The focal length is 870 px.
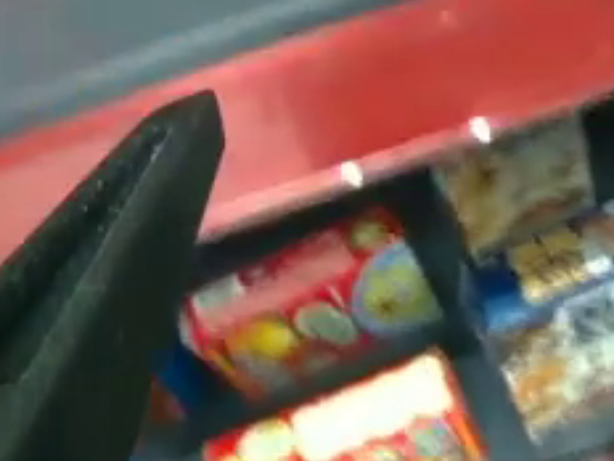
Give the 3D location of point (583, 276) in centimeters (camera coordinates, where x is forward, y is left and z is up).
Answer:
(43.6, -14.4, -2.5)

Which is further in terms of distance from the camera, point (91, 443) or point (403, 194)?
point (403, 194)

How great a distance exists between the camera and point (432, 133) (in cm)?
23.2

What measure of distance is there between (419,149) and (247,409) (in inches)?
16.97

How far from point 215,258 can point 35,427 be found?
55.3 cm

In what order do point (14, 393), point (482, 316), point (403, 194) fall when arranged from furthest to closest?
point (403, 194), point (482, 316), point (14, 393)

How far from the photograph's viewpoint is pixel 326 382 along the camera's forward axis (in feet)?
2.042

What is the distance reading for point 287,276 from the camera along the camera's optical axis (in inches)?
22.90

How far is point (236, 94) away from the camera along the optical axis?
0.745ft

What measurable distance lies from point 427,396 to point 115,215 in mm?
416

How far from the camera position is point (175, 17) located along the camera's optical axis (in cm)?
23.7

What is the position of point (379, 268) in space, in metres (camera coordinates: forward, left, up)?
(0.573, -0.050, -0.025)

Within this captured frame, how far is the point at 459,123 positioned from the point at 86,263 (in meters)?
0.147

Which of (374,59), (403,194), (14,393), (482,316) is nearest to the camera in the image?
(14,393)

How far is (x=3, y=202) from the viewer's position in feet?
0.794

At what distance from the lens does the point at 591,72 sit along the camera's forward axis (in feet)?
0.733

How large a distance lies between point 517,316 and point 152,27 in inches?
10.62

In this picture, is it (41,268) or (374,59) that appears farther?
(374,59)

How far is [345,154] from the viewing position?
0.235m

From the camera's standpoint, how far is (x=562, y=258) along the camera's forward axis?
44.4 centimetres

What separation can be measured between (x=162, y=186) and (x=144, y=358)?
0.069 feet

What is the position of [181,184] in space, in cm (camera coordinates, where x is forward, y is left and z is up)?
(11.9, 1.6, 0.6)

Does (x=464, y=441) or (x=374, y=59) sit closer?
(x=374, y=59)
